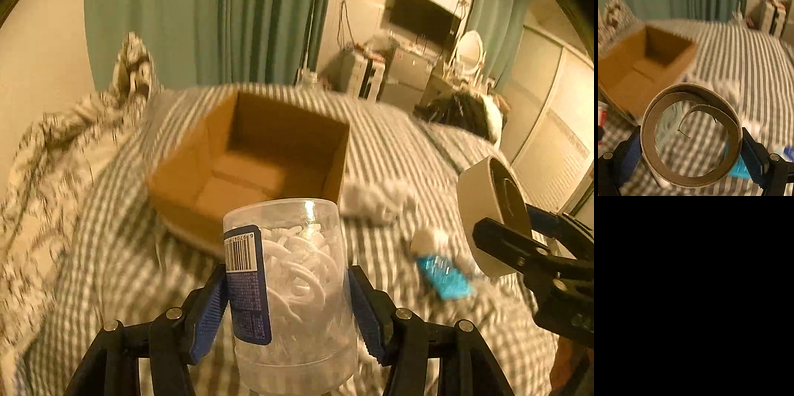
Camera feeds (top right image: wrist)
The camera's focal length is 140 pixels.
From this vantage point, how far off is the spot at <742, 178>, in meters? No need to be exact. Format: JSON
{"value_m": 0.19}
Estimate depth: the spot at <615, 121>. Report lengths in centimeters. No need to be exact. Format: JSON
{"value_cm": 29}
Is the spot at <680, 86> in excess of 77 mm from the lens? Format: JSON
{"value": true}
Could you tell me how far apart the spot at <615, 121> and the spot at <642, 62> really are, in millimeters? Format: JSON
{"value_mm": 197}
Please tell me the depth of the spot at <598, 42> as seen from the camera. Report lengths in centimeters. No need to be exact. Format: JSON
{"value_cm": 40}
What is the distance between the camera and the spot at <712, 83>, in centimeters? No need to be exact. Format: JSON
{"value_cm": 30}
